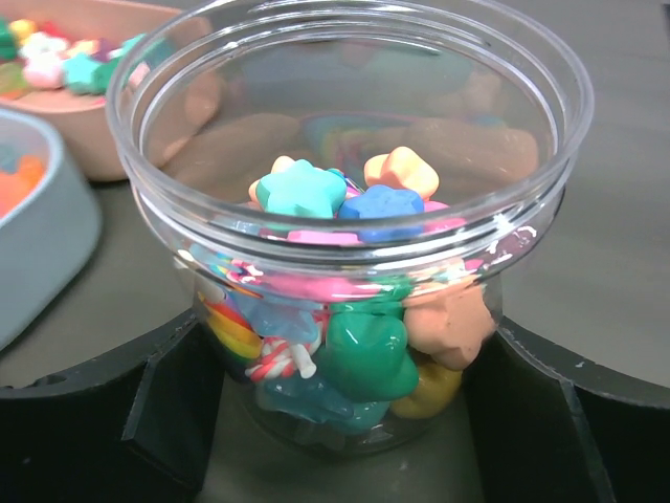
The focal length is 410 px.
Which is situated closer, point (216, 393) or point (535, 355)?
point (535, 355)

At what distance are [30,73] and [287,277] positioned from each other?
23.7cm

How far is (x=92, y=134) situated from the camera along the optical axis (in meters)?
0.174

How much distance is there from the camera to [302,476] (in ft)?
0.373

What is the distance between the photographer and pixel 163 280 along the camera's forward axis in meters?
0.150

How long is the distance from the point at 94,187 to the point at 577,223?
0.208 m

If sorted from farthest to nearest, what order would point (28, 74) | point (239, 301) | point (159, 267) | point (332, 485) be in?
point (28, 74)
point (159, 267)
point (332, 485)
point (239, 301)

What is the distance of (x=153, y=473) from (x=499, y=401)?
0.082 metres

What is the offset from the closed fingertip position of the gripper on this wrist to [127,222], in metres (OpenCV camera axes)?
(-0.088, -0.031, 0.017)

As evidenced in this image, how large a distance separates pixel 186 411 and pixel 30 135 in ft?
0.434

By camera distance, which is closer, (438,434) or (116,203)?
(438,434)

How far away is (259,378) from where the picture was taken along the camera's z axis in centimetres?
9.5

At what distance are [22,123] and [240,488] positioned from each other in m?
0.160

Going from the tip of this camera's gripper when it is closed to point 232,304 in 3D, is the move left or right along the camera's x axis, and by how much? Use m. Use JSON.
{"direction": "left", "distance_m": 0.024}

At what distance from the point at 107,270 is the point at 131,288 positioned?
0.014 m

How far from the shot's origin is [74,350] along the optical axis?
0.133m

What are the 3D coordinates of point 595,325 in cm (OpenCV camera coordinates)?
(8.9, 2.5, 14.1)

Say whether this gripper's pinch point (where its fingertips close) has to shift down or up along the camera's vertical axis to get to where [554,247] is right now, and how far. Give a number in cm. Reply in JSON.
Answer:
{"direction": "up", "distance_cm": 2.1}

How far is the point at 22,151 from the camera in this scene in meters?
0.165

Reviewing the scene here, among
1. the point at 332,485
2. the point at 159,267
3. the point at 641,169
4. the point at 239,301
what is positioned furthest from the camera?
the point at 641,169

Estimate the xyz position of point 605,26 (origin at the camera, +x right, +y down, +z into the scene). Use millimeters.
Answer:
(178, -151, 271)

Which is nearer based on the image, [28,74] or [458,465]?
[458,465]

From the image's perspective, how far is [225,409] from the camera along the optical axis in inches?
4.95

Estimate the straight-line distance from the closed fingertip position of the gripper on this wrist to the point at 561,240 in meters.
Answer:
0.092

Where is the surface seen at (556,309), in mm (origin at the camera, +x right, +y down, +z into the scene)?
(77, 20, 144)

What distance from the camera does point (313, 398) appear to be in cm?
9.4

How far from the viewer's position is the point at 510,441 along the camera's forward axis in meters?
0.096
